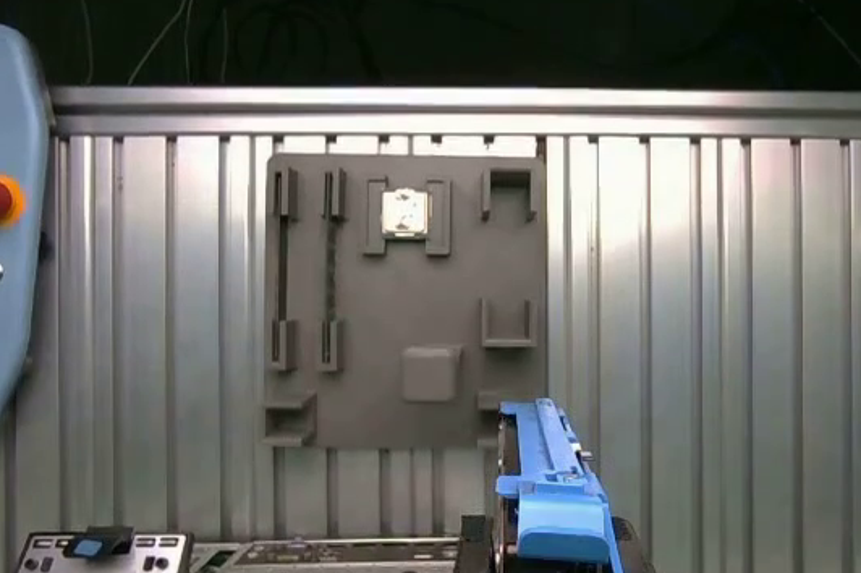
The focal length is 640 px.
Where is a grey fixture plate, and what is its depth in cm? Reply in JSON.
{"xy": [405, 298], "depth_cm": 47.3}
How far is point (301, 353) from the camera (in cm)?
46.9
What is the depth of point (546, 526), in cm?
12.2
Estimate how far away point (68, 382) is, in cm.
47.2
